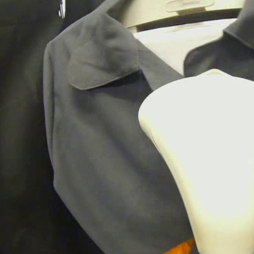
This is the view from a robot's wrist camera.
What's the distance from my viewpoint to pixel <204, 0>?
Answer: It's about 183 mm away.
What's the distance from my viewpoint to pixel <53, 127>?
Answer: It's about 307 mm away.
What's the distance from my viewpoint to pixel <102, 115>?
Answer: It's about 258 mm away.
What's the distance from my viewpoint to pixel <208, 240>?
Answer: It's about 97 mm away.
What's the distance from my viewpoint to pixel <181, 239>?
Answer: It's about 257 mm away.
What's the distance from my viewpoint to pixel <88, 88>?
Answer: It's about 256 mm away.
